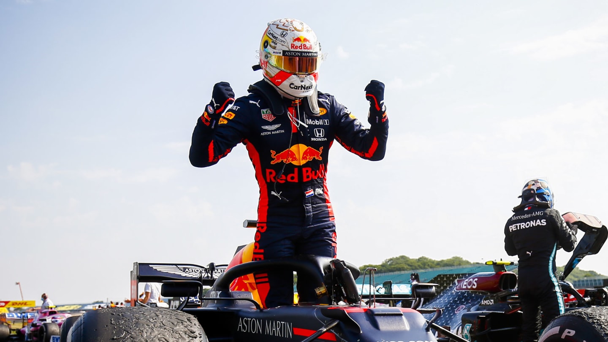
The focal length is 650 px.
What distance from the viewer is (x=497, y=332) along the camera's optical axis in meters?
6.61

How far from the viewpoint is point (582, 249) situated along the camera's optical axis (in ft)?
23.3

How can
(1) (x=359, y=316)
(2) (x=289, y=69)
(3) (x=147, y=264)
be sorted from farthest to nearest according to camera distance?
1. (3) (x=147, y=264)
2. (2) (x=289, y=69)
3. (1) (x=359, y=316)

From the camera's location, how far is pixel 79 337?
3258mm

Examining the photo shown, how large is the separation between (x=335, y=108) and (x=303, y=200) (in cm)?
80

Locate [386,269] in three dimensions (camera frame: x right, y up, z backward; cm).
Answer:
(221, -264, -1744)

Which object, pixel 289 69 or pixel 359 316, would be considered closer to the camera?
pixel 359 316

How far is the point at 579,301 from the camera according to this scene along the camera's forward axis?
21.4 ft

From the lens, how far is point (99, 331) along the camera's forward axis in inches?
126

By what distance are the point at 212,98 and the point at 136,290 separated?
7.86 feet

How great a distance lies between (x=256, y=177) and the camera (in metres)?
4.47

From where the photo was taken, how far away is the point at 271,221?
13.8 ft

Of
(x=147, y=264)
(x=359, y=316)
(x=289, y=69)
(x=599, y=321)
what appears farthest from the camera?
(x=147, y=264)

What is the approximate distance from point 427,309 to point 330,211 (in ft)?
3.51

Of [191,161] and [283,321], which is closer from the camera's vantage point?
[283,321]

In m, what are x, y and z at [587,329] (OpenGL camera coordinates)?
(1.60, -0.89, -3.67)

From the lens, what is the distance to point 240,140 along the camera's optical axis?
4418 mm

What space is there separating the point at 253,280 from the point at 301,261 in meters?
0.43

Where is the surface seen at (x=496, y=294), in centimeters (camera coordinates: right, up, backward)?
(209, -133, -706)

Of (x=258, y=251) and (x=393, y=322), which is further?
(x=258, y=251)

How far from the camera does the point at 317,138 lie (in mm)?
4445

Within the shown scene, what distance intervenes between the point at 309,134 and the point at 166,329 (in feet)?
5.71

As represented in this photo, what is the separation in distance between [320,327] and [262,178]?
58.8 inches
